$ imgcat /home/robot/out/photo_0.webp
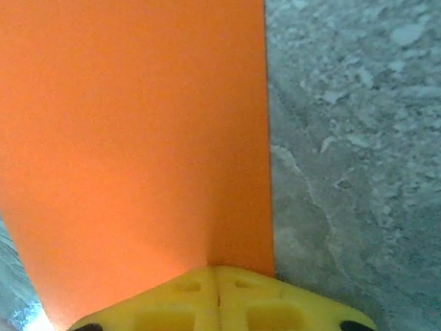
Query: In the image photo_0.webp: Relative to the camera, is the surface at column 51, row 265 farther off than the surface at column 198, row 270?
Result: yes
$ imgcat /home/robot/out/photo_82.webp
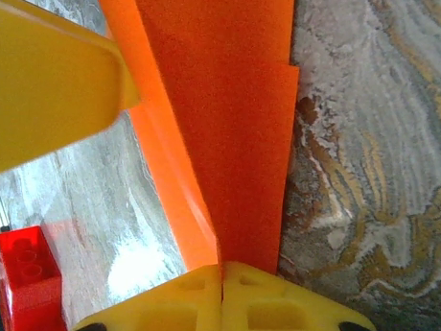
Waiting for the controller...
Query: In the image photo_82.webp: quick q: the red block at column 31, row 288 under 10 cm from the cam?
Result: no
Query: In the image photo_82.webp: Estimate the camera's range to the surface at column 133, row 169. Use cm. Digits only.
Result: 14.7
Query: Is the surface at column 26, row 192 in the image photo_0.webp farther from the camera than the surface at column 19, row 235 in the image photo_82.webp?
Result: no
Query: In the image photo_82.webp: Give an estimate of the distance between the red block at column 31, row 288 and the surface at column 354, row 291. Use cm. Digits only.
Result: 24.5
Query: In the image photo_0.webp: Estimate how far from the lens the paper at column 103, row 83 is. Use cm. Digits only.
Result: 7.9
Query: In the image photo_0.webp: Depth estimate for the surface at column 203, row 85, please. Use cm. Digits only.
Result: 6.8
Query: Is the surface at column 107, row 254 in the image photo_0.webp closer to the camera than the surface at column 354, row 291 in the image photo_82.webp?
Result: no
